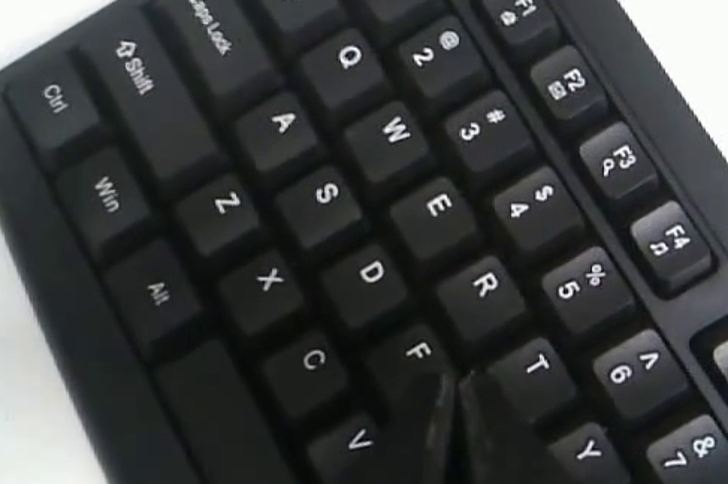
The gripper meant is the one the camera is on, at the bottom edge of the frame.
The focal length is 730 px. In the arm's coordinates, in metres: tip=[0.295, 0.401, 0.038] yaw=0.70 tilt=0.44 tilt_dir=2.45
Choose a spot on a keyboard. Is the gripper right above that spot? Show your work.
Keyboard: at (332, 166)
Going straight down, the gripper lands at: (462, 440)
Gap right in the image ≈ -0.029 m
Gap up in the image ≈ 0.054 m
Image right, in the arm's axes = (cos(yaw), sin(yaw)) = (cos(0.70), sin(0.70)) = (0.765, 0.644)
Image up, in the arm's axes = (-sin(yaw), cos(yaw)) = (-0.644, 0.765)
Move = gap right * image right + gap up * image up = -0.029 * (0.765, 0.644) + 0.054 * (-0.644, 0.765) = (-0.057, 0.023) m
Goal = tip + move = (0.295, 0.401) + (-0.057, 0.023) = (0.238, 0.424) m
Length of the move = sqrt((-0.057)^2 + 0.023^2) = 0.061 m
Lined up (within 0.02 m)? 0.061 >= 0.02, so no
